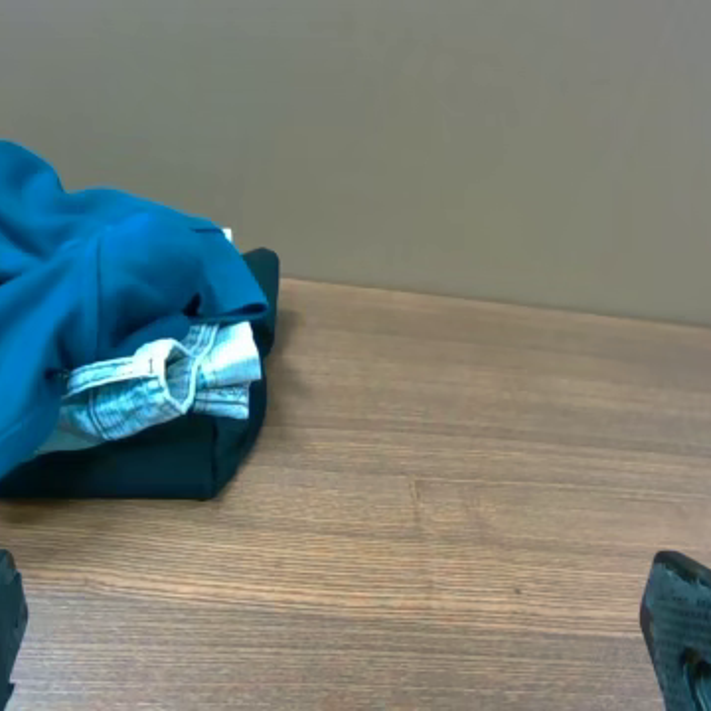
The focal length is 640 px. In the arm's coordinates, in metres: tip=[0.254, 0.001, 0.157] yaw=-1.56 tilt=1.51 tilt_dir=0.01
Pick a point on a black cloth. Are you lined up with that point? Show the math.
Black cloth: pixel (160, 459)
Spot straight below the gripper: below the picture
Error right in the picture ≈ -0.073 m
Error up in the picture ≈ 0.198 m
Picture right, in the arm's axes = (cos(yaw), sin(yaw)) = (cos(-1.56), sin(-1.56)) = (0.011, -1.000)
Picture up, in the arm's axes = (-sin(yaw), cos(yaw)) = (1.000, 0.011)
Move = error right × picture right + error up × picture up = -0.073 × (0.011, -1.000) + 0.198 × (1.000, 0.011) = (0.197, 0.075) m
New position = tip + move = (0.254, 0.001) + (0.197, 0.075) = (0.451, 0.076) m
Length of the move = √(0.197² + 0.075²) = 0.211 m
Lined up (within 0.02 m)? 0.211 ≥ 0.02, so no
